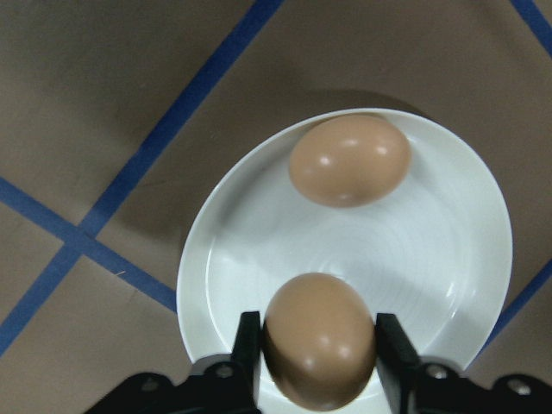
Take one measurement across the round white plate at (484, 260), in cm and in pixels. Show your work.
True span ≈ 17.6 cm
Edges: (189, 232), (512, 240)
Span in the image = sqrt((512 - 189)^2 + (240 - 232)^2) = 323 px
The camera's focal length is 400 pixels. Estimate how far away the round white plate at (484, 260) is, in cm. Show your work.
Distance from the camera = focal length * true span / span in the image = 400 * 17.6 / 323 = 21.8 cm
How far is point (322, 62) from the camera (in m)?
0.200
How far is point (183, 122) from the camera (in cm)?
19.5
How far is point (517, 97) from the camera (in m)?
0.225
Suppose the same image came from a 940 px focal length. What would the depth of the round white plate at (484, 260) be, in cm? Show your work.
Distance from the camera = focal length * true span / span in the image = 940 * 17.6 / 323 = 51.2 cm
